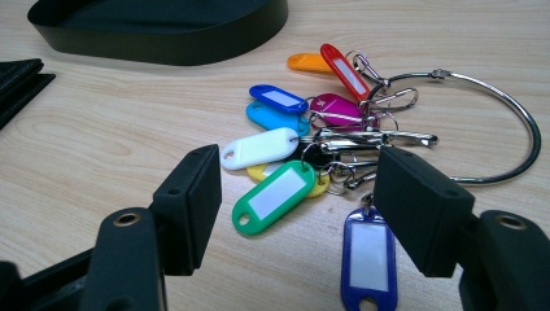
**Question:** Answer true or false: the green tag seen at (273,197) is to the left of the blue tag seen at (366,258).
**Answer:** true

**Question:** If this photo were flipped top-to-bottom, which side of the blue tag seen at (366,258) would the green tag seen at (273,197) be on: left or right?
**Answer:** left

